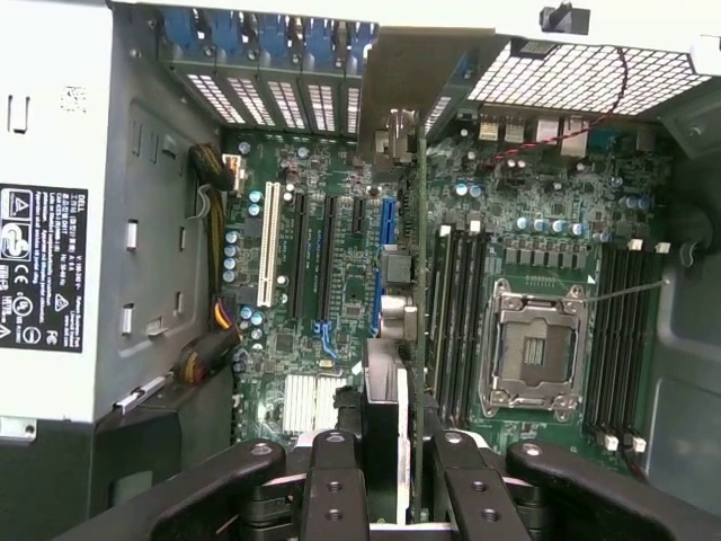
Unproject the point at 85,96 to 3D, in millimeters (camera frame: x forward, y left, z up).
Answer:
(169, 106, 69)

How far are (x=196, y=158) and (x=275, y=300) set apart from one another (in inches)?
4.40

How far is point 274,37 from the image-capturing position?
0.192 meters

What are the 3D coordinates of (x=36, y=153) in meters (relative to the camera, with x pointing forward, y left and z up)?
(0.169, 0.124, 0.047)

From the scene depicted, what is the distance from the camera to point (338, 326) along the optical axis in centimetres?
31.9

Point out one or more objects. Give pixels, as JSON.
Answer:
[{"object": "card", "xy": [419, 259]}]

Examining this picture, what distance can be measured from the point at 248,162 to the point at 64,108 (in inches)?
5.87

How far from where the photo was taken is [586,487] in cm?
8.8

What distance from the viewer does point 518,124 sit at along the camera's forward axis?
11.83 inches

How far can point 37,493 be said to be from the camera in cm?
17.5

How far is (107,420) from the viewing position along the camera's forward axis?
183 mm

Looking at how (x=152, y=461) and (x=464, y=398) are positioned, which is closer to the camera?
(x=152, y=461)

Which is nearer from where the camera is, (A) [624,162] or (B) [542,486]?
(B) [542,486]

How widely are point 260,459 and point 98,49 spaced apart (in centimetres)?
16.6

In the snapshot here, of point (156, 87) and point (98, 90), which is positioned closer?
point (98, 90)

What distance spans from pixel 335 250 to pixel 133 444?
176 millimetres

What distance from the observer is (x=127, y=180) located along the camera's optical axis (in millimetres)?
190

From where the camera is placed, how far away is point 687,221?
0.305 meters
